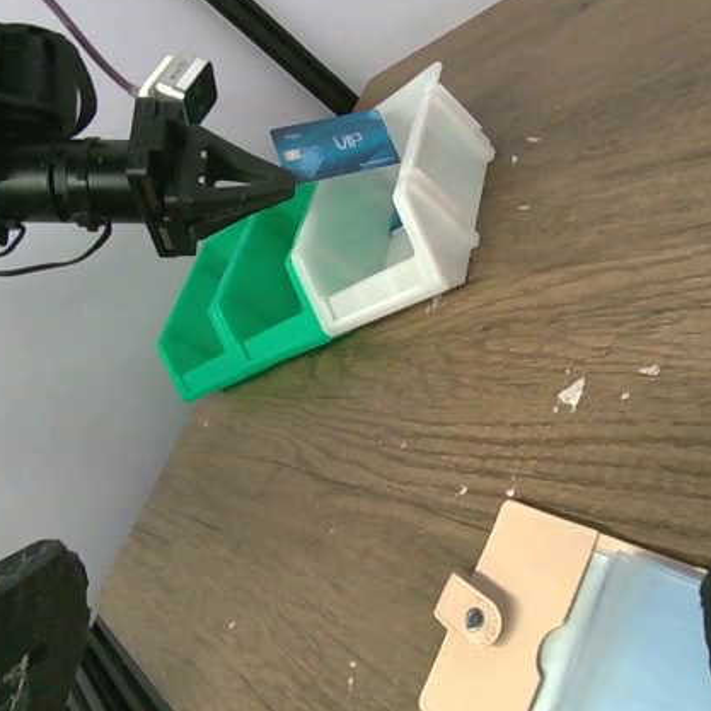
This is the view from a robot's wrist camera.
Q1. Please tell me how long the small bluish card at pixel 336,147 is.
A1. about 3 inches

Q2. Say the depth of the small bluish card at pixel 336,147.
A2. about 19 inches

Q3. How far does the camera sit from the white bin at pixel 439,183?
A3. about 18 inches

